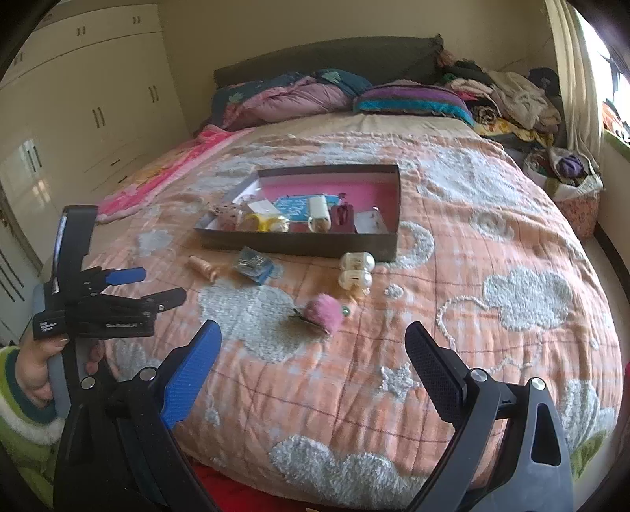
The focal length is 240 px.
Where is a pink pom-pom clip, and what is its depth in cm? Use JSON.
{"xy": [323, 313], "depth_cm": 21.3}
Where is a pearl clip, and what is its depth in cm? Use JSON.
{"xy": [355, 272], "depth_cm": 24.3}
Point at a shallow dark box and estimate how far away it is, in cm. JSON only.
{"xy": [299, 241], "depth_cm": 29.4}
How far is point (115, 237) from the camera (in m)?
0.51
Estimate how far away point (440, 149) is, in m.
0.57
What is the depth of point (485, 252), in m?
0.26
